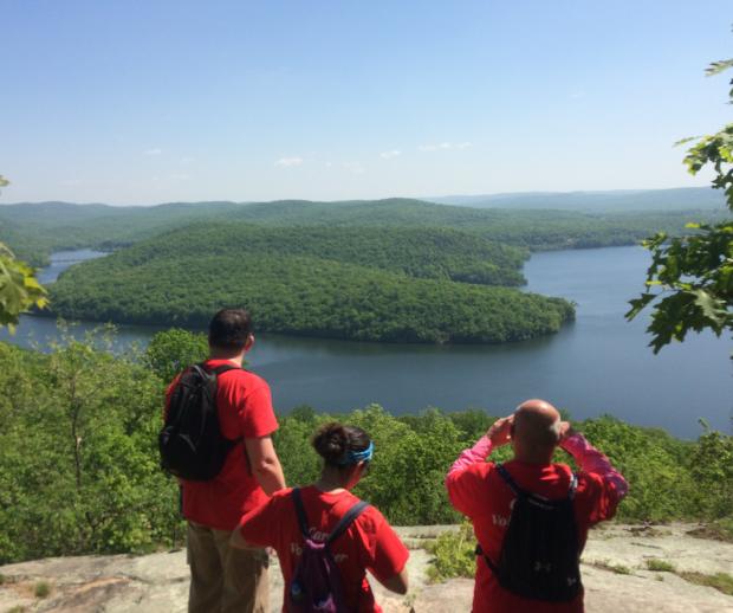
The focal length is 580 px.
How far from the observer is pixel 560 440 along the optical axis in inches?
89.0

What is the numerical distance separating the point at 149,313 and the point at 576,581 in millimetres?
78349

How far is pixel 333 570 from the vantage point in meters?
2.00

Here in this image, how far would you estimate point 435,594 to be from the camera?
11.7 feet

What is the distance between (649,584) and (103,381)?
933cm

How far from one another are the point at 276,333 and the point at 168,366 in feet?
145

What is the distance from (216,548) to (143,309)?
3100 inches

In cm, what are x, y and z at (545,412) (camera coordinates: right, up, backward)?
(62, -37, -202)

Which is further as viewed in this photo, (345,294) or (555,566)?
(345,294)

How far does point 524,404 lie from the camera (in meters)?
2.05

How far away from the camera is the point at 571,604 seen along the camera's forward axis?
6.74ft

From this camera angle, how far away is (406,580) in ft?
6.86

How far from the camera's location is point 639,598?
11.7ft

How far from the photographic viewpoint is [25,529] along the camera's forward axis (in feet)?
25.3

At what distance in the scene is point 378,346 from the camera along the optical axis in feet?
201

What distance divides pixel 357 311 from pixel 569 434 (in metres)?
66.3

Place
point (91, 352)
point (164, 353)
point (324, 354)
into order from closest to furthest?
point (91, 352)
point (164, 353)
point (324, 354)

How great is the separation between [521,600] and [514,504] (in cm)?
34

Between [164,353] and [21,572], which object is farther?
[164,353]

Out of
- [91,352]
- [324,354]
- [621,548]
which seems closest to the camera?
[621,548]

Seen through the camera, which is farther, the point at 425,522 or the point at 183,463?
the point at 425,522

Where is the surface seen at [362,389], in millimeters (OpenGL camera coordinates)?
(-320, -6448, -44875)

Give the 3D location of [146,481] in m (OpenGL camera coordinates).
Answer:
(-4.85, -3.84, -12.76)
